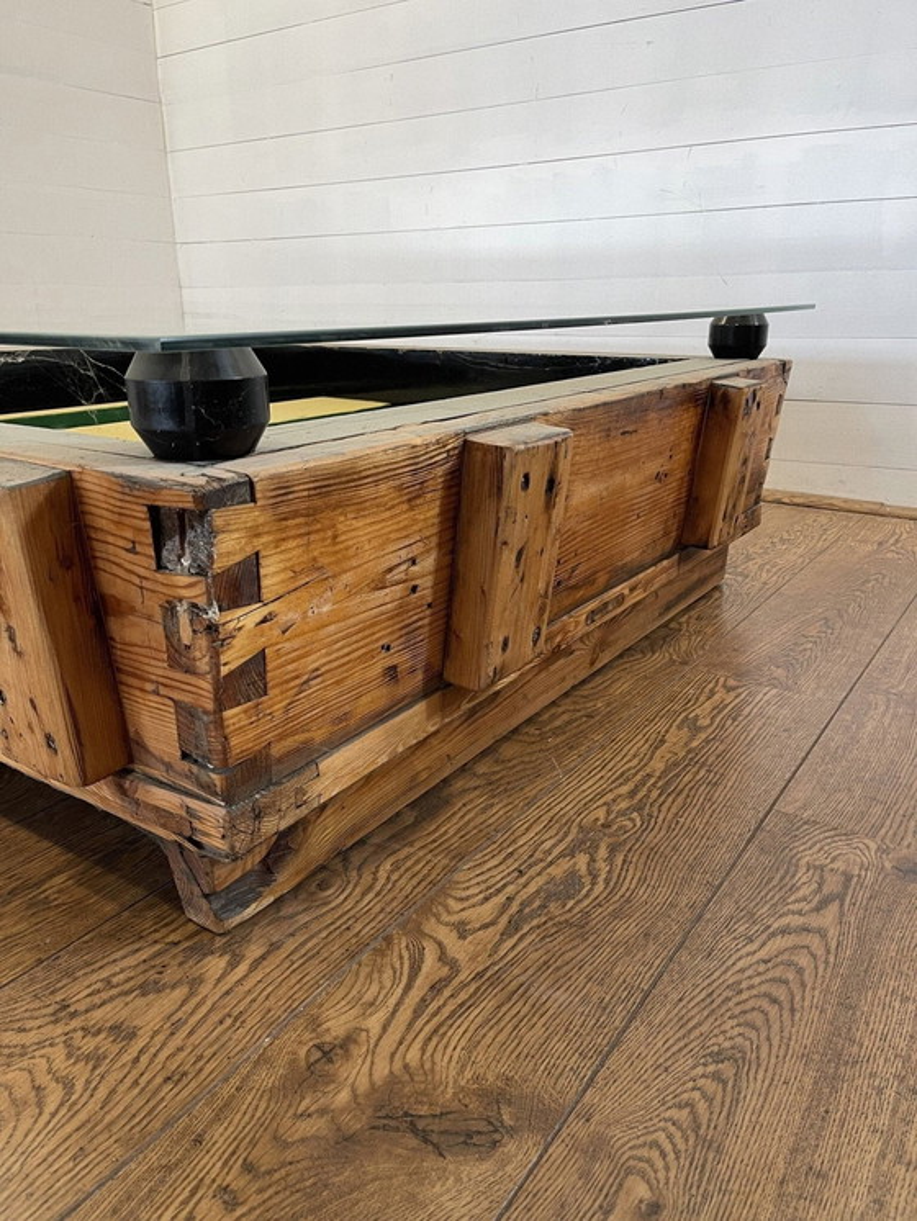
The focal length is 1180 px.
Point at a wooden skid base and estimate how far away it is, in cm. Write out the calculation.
Position in the image: (420, 763)
Opposite edges: (189, 915), (724, 562)
Size in pixels = √((724 - 189)² + (915 - 562)²) = 641 px
Physical size ≈ 62.3 cm
Depth = focal length × physical size / size in pixels = 1180 × 62.3 / 641 = 114.7 cm
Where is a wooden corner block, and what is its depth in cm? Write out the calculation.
Position in the image: (506, 550)
Opposite edges: (483, 688), (529, 423)
Size in pixels = √((529 - 483)² + (688 - 423)²) = 269 px
Physical size ≈ 24.2 cm
Depth = focal length × physical size / size in pixels = 1180 × 24.2 / 269 = 106.2 cm
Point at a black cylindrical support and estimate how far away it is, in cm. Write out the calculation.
Position in the image: (198, 403)
Opposite edges: (128, 400), (269, 406)
Size in pixels = √((269 - 128)² + (406 - 400)²) = 141 px
Physical size ≈ 9.9 cm
Depth = focal length × physical size / size in pixels = 1180 × 9.9 / 141 = 82.9 cm
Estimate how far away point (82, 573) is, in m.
0.875
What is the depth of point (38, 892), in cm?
104.0
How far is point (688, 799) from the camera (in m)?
1.206
